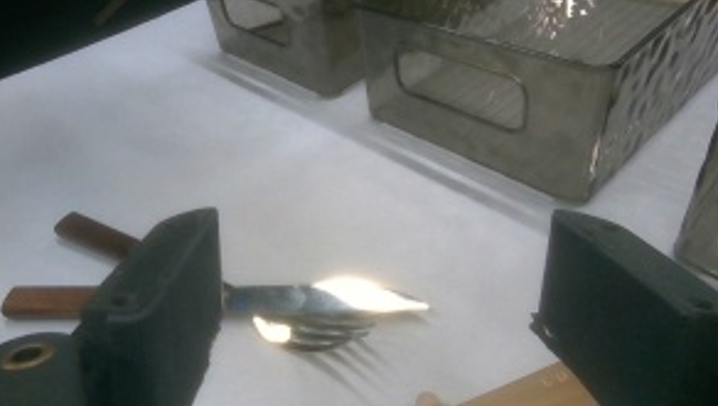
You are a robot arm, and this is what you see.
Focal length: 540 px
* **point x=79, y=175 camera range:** 34.4 cm.
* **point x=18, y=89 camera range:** 45.7 cm.
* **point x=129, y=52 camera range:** 48.6 cm.
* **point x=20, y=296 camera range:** 25.1 cm.
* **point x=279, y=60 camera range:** 39.7 cm.
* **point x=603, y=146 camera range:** 25.0 cm.
